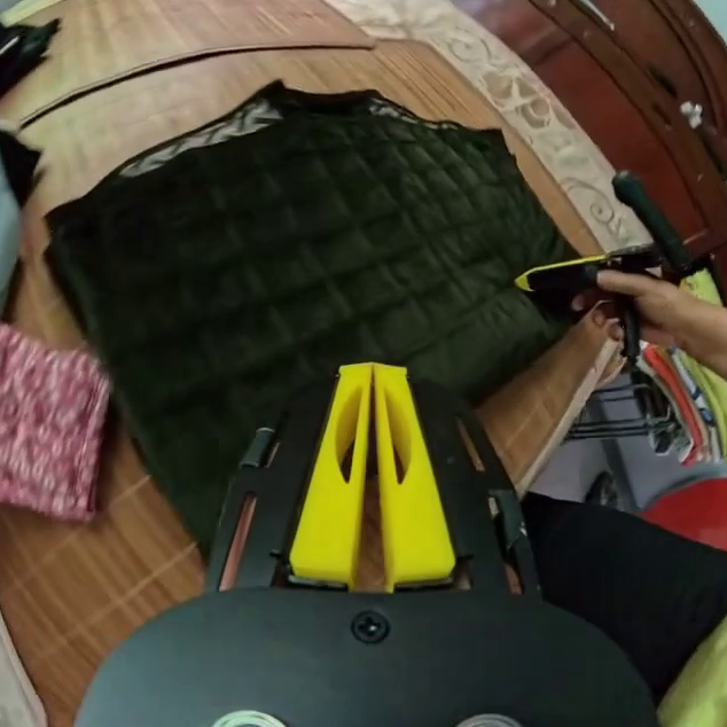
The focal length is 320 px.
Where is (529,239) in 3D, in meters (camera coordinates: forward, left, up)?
(0.374, -0.216, 0.164)

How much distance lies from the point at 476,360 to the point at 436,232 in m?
0.14

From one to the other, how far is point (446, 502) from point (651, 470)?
1.87 m

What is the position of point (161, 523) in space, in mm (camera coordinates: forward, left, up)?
(200, 155, -120)

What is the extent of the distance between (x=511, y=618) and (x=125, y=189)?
1.113 feet

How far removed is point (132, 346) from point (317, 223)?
179mm

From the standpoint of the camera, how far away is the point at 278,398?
0.22 meters

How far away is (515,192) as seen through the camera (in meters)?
0.39

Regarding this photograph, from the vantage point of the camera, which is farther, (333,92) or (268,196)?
(333,92)

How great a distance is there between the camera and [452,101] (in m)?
0.46

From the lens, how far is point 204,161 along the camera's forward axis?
0.24m

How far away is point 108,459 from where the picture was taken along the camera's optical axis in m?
0.20

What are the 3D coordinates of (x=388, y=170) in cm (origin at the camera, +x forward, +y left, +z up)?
(31.0, -2.5, 20.6)

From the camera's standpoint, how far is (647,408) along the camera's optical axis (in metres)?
0.60

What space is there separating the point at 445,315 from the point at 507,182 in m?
0.26

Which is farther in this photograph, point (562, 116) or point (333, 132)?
point (562, 116)

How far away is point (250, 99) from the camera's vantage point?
26.9 cm

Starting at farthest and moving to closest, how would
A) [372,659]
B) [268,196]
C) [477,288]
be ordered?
[477,288], [268,196], [372,659]

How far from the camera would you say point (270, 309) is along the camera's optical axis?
236 mm

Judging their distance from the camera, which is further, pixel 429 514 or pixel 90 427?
pixel 90 427

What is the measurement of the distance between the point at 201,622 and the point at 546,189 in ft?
2.27

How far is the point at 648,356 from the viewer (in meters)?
0.54

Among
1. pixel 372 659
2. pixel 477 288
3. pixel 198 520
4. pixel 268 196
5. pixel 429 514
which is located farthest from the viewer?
pixel 477 288
